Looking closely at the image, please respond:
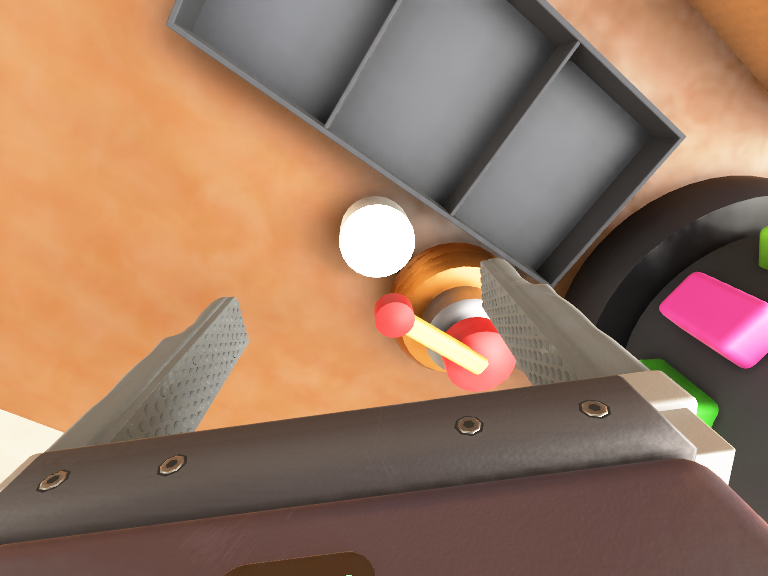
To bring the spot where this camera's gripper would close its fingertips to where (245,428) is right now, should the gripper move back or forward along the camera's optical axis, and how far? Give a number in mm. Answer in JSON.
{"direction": "back", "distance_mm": 111}

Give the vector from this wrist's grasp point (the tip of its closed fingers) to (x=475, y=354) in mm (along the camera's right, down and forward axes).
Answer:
(74, 39, 92)

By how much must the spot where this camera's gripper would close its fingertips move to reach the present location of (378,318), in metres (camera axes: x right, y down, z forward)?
(0.007, 0.013, 0.071)

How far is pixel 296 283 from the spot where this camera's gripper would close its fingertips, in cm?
19.2

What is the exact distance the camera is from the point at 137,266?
347 mm

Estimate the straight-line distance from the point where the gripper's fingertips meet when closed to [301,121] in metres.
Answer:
0.192

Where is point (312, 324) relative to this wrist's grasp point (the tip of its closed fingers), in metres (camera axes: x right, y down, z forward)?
(-0.058, 0.028, 0.196)

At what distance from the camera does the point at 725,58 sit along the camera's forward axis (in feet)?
1.029

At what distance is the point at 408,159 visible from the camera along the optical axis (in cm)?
32.3

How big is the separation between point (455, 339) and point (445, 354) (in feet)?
0.041

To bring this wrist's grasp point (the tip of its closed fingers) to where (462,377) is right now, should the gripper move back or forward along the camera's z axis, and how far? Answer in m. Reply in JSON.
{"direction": "forward", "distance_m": 0.103}

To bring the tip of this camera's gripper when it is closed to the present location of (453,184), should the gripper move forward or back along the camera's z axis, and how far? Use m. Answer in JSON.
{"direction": "forward", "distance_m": 0.149}

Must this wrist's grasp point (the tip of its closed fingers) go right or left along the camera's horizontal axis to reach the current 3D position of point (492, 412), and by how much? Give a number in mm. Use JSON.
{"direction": "right", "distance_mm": 29}

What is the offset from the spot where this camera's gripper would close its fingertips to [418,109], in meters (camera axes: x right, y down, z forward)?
(0.037, -0.144, 0.124)

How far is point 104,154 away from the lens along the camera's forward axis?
1.016 feet

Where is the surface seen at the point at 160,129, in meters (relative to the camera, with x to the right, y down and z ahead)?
(-0.170, -0.121, 0.306)

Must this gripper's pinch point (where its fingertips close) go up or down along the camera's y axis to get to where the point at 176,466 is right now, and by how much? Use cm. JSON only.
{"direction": "down", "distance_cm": 2.3}

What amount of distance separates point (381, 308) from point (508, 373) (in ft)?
0.368

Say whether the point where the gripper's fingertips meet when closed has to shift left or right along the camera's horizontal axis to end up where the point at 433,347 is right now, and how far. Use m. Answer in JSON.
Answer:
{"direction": "right", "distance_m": 0.044}

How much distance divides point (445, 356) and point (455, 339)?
14mm
